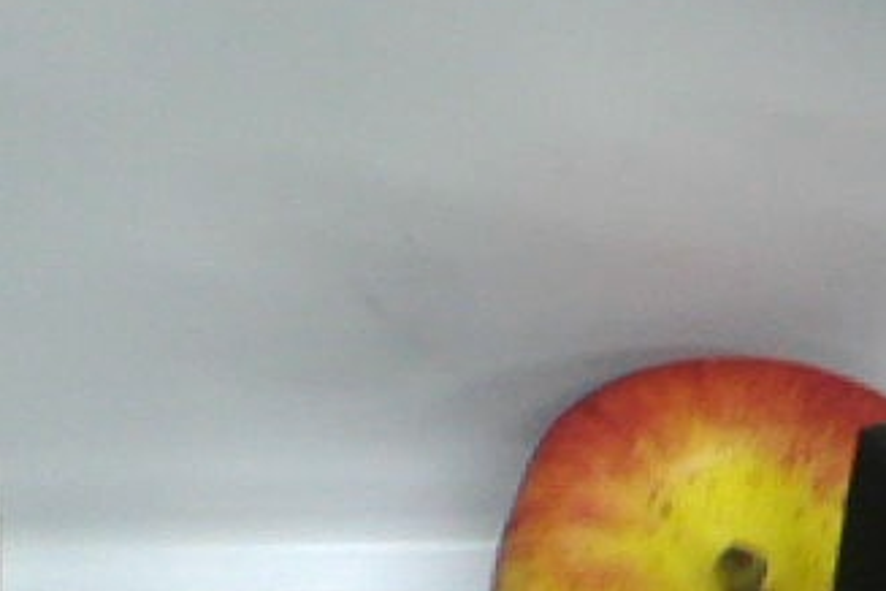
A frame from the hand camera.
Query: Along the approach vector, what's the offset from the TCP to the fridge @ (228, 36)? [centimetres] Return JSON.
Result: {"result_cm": 8.0}
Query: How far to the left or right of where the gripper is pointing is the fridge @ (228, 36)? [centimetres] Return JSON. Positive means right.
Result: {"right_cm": -2.8}
